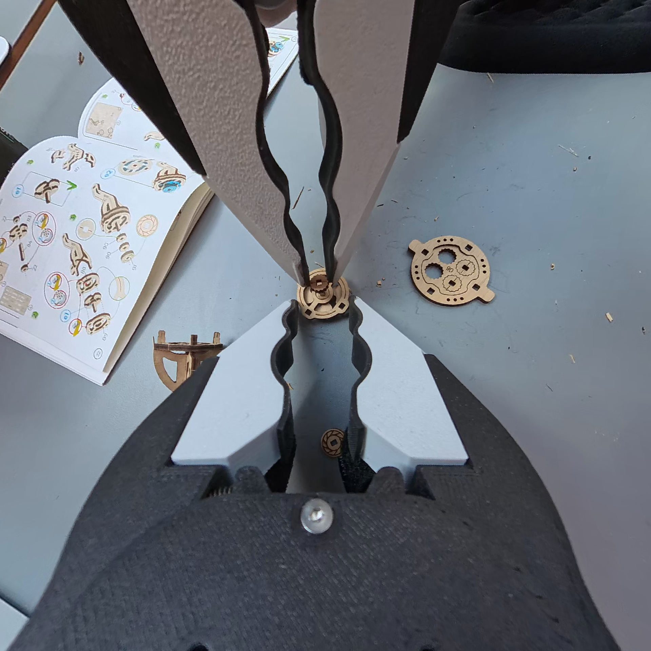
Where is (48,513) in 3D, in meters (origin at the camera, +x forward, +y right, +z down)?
(0.143, -0.144, 0.098)

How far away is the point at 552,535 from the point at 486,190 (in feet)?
0.577

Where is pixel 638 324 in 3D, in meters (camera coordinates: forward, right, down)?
(0.134, 0.154, 0.000)

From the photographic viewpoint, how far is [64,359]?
0.543 ft

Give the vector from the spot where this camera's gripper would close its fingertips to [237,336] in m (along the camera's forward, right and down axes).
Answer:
(0.006, -0.050, 0.021)

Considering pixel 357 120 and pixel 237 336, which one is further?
pixel 237 336

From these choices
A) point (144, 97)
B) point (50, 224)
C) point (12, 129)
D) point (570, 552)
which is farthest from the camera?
point (12, 129)

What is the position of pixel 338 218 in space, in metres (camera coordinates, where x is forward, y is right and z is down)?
(0.102, 0.005, -0.040)

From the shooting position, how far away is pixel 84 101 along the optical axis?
0.771 feet

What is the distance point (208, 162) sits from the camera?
8.2 cm

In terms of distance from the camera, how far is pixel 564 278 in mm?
145

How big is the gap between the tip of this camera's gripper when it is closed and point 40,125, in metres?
0.298

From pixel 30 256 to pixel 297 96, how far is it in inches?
8.57

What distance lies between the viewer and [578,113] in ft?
0.565

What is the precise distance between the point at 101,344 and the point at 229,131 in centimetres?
14.9

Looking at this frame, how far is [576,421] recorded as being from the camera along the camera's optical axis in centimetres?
12.6

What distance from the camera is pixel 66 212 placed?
0.180 metres

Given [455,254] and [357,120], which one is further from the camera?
[455,254]

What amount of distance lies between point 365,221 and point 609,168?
166 millimetres

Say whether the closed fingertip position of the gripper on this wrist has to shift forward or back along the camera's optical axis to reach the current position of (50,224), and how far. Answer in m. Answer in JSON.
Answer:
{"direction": "forward", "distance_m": 0.028}

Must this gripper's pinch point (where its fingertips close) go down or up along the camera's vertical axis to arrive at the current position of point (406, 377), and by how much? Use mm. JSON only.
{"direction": "down", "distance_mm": 31}

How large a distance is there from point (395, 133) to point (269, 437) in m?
0.097

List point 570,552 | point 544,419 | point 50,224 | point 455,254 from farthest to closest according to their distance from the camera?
point 50,224 → point 455,254 → point 544,419 → point 570,552

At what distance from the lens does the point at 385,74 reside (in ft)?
0.243

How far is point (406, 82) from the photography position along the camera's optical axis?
2.99 inches

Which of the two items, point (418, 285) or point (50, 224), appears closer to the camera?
point (418, 285)

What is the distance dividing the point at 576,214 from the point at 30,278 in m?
0.338
